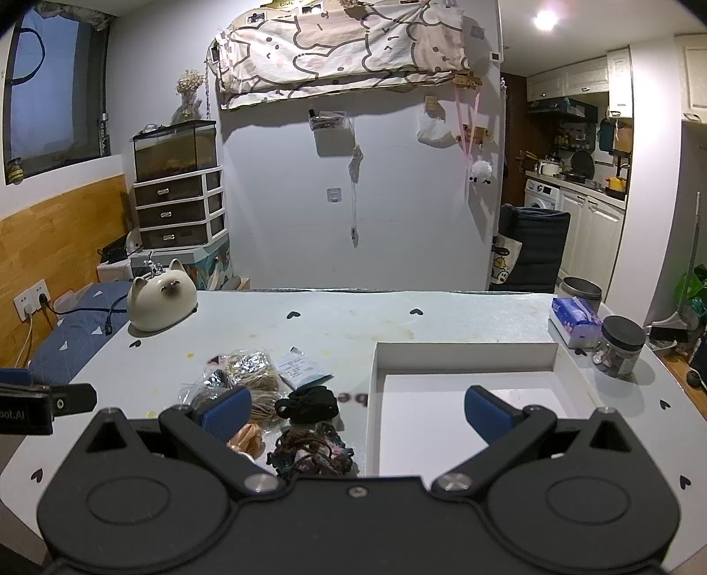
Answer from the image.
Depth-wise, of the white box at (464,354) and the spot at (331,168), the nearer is the white box at (464,354).
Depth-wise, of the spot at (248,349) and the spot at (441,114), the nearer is the spot at (248,349).
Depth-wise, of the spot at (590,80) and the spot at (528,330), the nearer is the spot at (528,330).
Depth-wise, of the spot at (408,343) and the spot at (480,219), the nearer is the spot at (408,343).
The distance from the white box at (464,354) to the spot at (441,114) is 0.99 meters.
